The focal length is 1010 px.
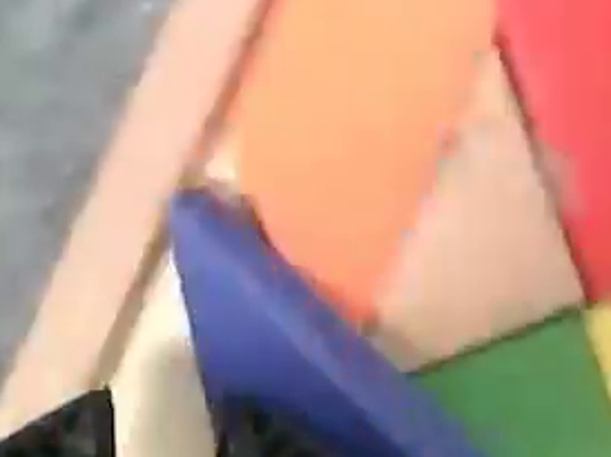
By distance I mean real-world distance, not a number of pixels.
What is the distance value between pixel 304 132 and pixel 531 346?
0.041 meters

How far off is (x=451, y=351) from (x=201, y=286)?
35 mm

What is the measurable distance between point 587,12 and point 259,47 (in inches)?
1.63

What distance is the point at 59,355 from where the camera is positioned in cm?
12.9

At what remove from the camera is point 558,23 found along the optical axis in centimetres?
13.5

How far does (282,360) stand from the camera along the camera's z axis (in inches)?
4.88

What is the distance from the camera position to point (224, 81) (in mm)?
129

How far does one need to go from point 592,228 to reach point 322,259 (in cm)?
3.5

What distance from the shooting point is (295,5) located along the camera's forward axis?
130mm

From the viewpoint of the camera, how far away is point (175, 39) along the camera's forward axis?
127 mm

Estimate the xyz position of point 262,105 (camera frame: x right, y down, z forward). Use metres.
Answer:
(-0.006, -0.016, 0.131)

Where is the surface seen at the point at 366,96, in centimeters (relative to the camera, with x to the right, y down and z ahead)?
(0.8, -1.7, 13.3)

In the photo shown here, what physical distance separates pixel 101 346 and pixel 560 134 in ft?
0.214

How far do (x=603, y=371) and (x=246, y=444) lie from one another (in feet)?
0.171

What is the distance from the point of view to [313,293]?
0.414ft

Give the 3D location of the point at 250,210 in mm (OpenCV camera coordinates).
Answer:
(-7, -2, 132)

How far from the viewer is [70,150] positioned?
0.131 meters

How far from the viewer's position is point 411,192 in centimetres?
13.5
